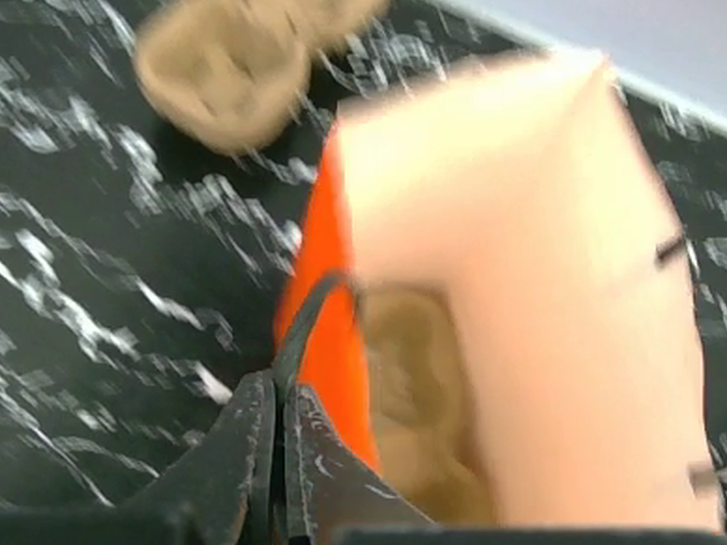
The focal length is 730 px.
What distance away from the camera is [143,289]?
50.1 cm

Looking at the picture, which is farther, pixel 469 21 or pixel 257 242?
pixel 469 21

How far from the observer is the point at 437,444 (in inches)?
15.85

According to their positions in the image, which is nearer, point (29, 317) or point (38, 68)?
point (29, 317)

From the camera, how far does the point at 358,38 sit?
61.5cm

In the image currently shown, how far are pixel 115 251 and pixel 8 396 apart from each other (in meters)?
0.122

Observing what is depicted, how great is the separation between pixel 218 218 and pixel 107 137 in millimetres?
107

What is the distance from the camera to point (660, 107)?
0.639 metres

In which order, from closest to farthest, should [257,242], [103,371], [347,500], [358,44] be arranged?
1. [347,500]
2. [103,371]
3. [257,242]
4. [358,44]

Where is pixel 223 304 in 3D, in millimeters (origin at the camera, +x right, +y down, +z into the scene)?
(-98, 23, 507)

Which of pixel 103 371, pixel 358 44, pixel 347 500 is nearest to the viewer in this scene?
pixel 347 500

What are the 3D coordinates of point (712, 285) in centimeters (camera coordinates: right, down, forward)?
(26.5, 1.1, 58.1)

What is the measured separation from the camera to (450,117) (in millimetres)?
270

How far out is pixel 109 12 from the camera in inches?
23.02

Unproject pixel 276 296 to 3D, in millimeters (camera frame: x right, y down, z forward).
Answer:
(-62, 18, 516)

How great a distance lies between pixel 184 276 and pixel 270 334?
74mm

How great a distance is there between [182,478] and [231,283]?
431mm

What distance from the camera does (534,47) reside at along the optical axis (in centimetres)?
64.2

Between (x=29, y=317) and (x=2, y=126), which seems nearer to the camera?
(x=29, y=317)

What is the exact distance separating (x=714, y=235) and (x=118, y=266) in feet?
1.501

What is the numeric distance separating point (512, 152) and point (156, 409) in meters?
0.301

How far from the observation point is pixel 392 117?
26.8 cm

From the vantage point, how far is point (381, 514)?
8.0 cm
